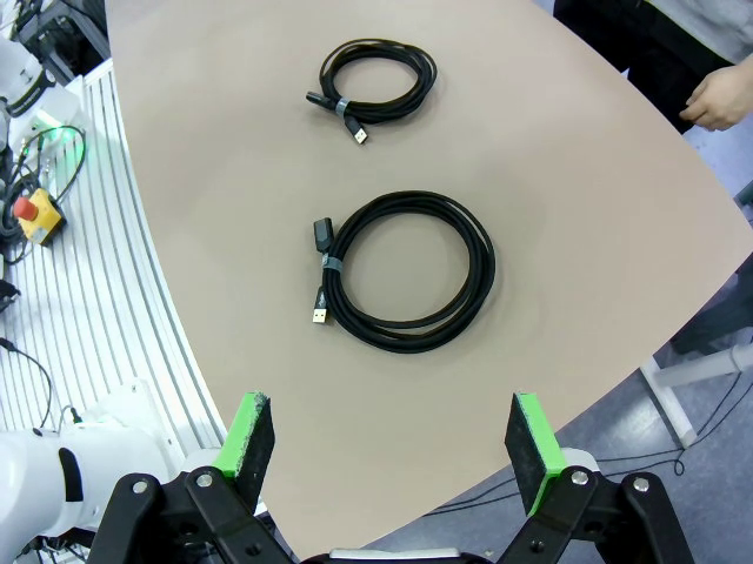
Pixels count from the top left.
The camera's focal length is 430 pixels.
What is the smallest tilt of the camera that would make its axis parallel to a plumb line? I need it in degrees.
19°.
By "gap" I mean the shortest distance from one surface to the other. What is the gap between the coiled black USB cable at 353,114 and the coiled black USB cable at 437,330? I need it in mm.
76 mm.
